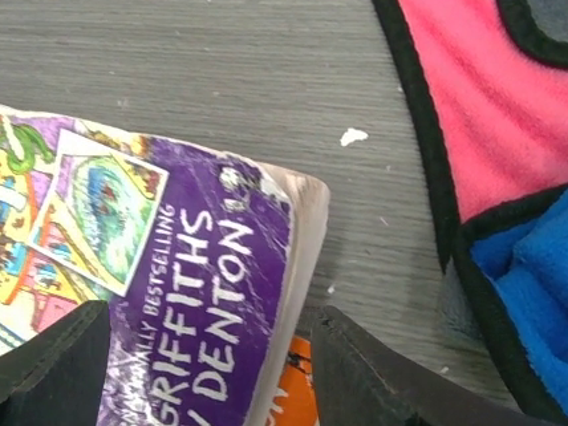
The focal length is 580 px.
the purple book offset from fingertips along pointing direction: 0.041 metres.
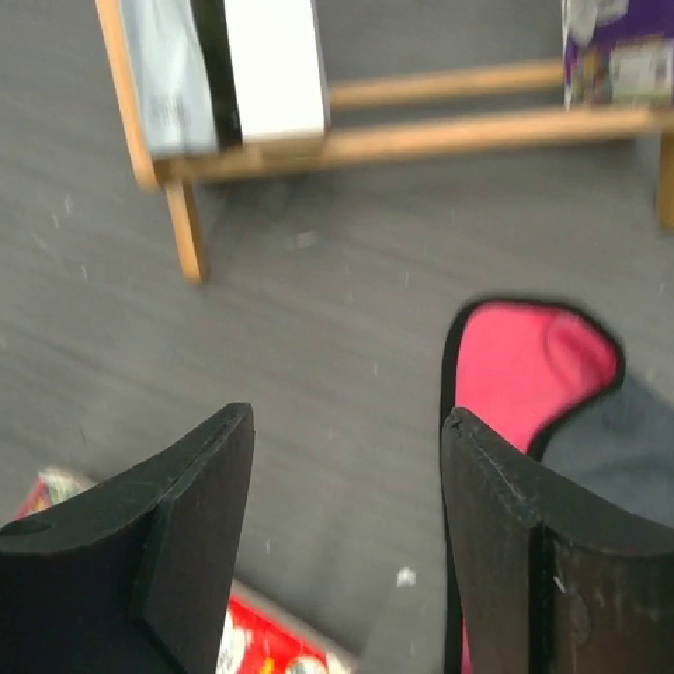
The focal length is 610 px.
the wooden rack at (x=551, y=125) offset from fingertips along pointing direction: 0.253 metres.
